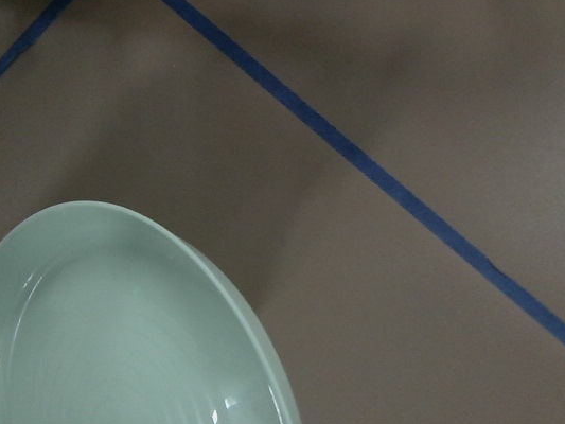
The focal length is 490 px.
the surface at column 464, row 358 to the surface at column 141, row 387 straight line	0.183 meters.
estimated 3D distance, the surface at column 33, row 5 to the surface at column 153, row 269	0.209 meters.
measured depth of the surface at column 464, row 358	0.283 meters.
closer: the surface at column 33, row 5 or the surface at column 153, row 269	The surface at column 153, row 269.
larger camera distance the surface at column 141, row 387 or the surface at column 547, row 11	The surface at column 547, row 11.
depth at the surface at column 391, row 249	0.290 meters.
